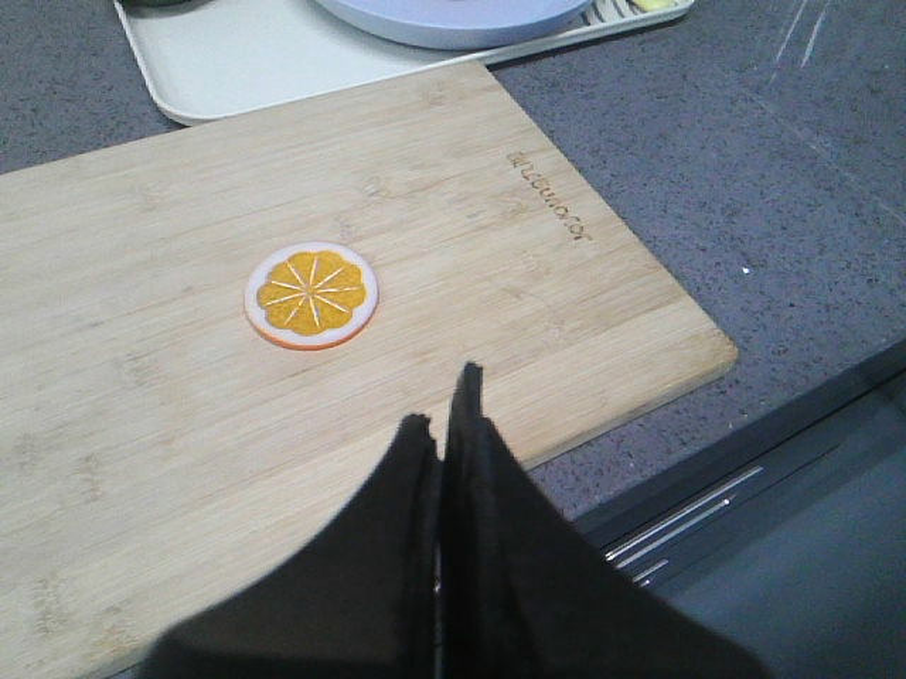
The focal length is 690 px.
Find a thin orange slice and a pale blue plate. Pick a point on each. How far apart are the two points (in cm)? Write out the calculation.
Thin orange slice: at (313, 290), depth ~ 30.5 cm
Pale blue plate: at (422, 28), depth ~ 41.1 cm
Difference across the image ~ 16.3 cm
Depth difference = 41.1 - 30.5 = 10.6 cm
Straight-line distance = sqrt(difference across the image**2 + depth difference**2) = sqrt(16.3**2 + 10.6**2) = 19.4 cm
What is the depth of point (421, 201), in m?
0.348
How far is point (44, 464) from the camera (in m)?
0.254
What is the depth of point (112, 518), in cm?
24.4
